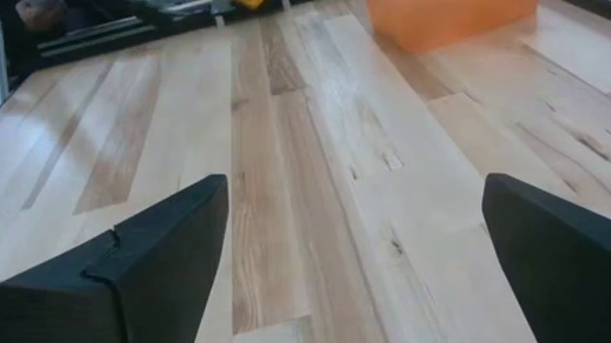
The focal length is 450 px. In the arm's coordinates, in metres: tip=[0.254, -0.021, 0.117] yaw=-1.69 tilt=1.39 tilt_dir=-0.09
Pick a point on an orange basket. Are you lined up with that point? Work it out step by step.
Orange basket: at (448, 10)
Going straight down, the gripper lands: below the picture
Error right in the picture ≈ 0.118 m
Error up in the picture ≈ 0.387 m
Picture right, in the arm's axes = (cos(yaw), sin(yaw)) = (cos(-1.69), sin(-1.69)) = (-0.119, -0.993)
Picture up, in the arm's axes = (-sin(yaw), cos(yaw)) = (0.993, -0.119)
Move = error right · picture right + error up · picture up = 0.118 · (-0.119, -0.993) + 0.387 · (0.993, -0.119) = (0.370, -0.163) m
New position = tip + move = (0.254, -0.021) + (0.370, -0.163) = (0.624, -0.184) m
Length of the move = √(0.370² + (-0.163)²) = 0.404 m
Lined up (within 0.02 m)? 0.404 ≥ 0.02, so no
